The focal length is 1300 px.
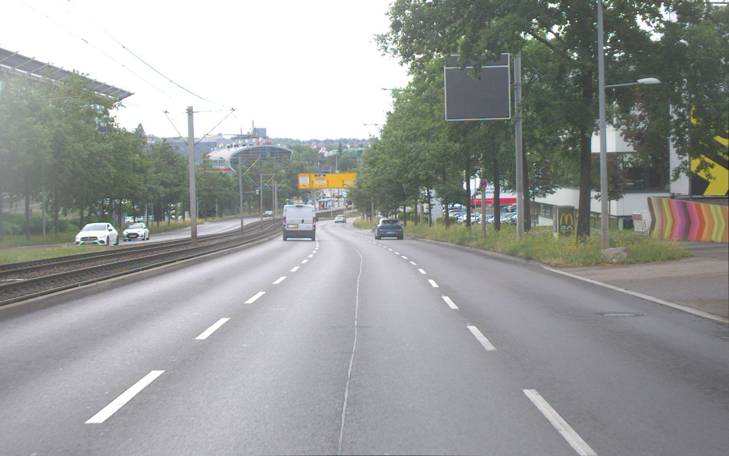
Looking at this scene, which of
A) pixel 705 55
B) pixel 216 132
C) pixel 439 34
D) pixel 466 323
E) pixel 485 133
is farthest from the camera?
pixel 216 132

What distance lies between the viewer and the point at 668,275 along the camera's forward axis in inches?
1086

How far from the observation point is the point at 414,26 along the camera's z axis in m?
38.5

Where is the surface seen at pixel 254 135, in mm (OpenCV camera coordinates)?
(-5759, -4686, 69980)

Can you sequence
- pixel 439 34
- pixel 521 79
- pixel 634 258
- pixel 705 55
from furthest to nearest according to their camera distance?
pixel 521 79 > pixel 439 34 > pixel 705 55 > pixel 634 258

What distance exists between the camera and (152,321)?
17542mm

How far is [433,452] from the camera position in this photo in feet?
26.9

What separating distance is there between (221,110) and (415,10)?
33282 mm

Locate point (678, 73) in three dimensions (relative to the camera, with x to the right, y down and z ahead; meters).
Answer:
(8.80, -4.13, 36.19)

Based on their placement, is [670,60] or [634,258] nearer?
[634,258]

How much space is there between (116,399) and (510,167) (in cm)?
4715

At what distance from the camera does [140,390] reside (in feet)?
35.5

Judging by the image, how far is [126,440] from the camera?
8607 mm

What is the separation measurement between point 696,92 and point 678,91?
4.61 m

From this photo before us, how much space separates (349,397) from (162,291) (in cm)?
1383

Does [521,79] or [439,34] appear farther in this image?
[521,79]

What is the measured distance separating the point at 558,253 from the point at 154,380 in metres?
26.0

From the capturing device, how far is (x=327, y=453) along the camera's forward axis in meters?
8.17

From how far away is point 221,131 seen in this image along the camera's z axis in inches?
2756

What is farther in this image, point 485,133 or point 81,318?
point 485,133

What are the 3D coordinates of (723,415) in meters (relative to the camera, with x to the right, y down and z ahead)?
(2.75, 1.45, 9.89)

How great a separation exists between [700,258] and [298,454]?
83.3 ft

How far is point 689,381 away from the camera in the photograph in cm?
1161
